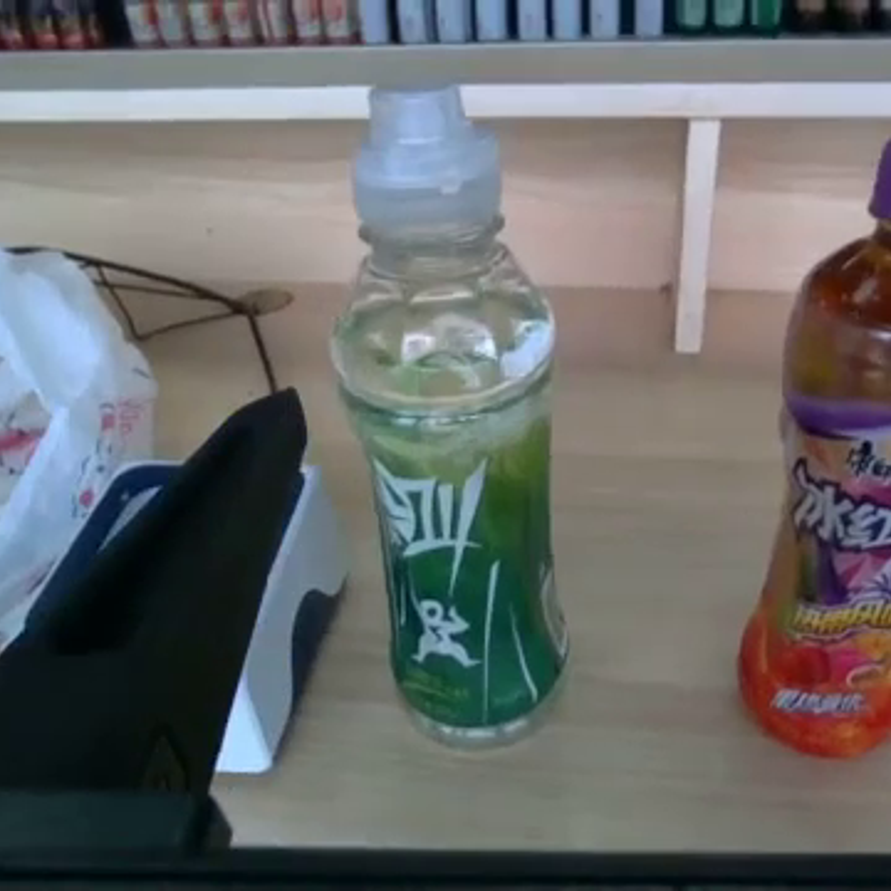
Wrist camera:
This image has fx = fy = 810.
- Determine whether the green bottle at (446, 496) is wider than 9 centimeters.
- no
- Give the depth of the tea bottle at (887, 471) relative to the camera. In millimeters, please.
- 219 millimeters, roughly.
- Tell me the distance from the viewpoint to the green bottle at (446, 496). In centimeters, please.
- Around 24.1 centimeters.
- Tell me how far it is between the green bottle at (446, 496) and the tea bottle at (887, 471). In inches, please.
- I'd say 4.9 inches.
